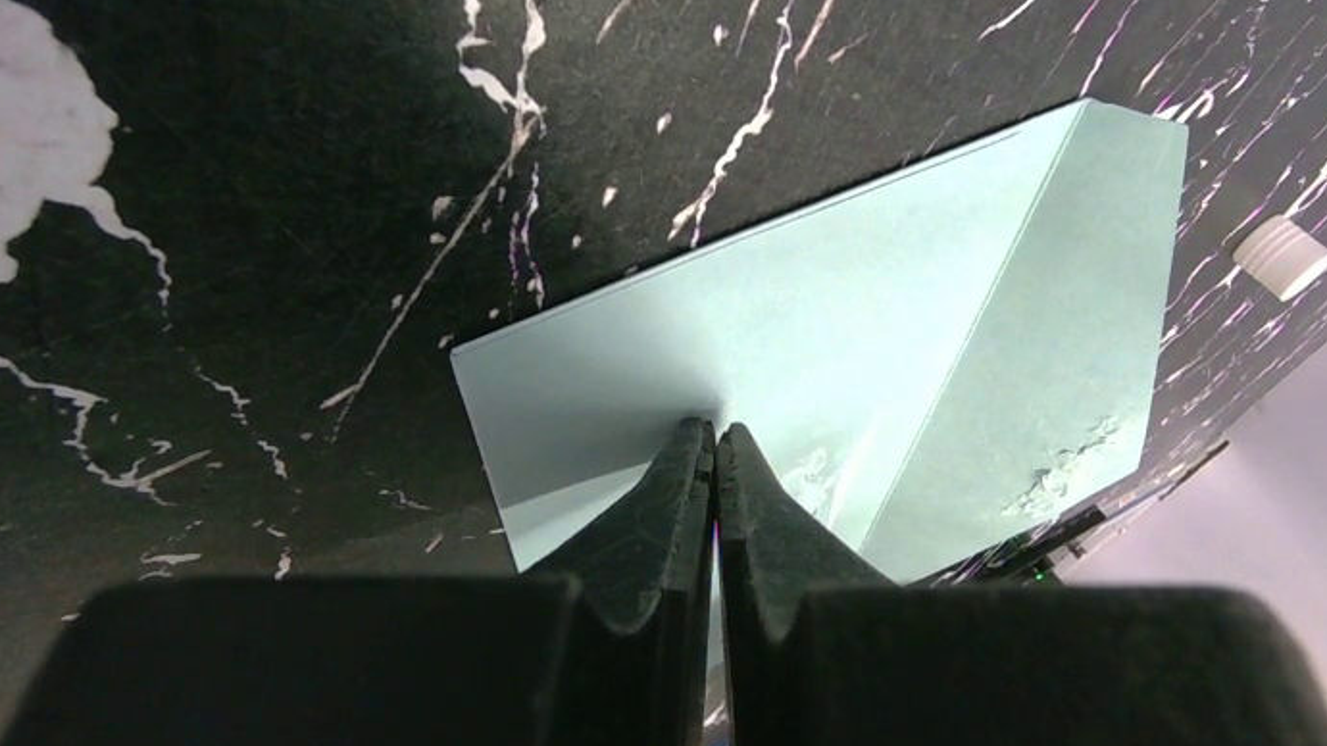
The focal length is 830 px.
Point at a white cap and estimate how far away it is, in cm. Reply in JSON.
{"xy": [1279, 254], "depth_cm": 25.8}
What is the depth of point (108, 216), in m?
0.07
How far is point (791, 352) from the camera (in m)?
0.14
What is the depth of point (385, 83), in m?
0.07
